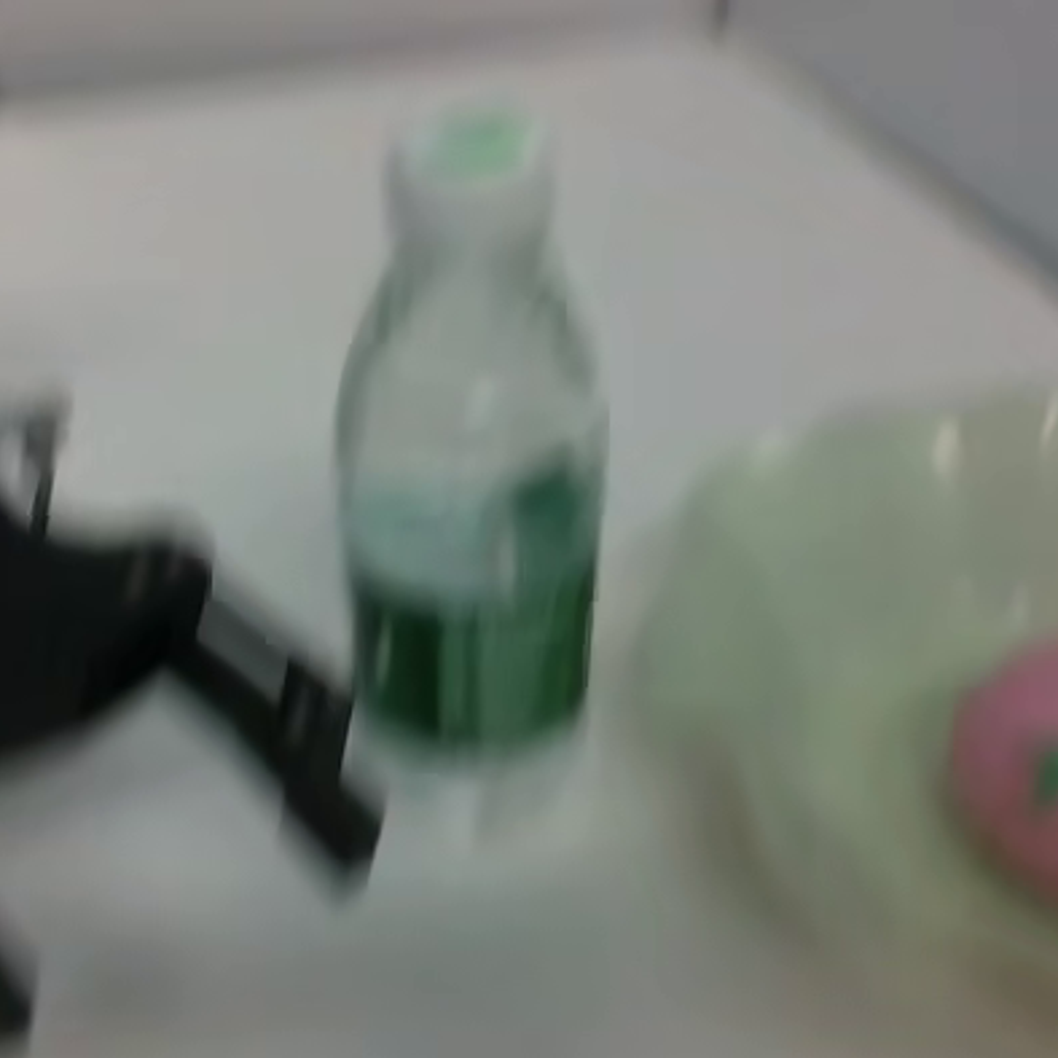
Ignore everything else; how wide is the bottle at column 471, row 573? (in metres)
About 0.058 metres

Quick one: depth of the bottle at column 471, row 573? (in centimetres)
About 34.3 centimetres

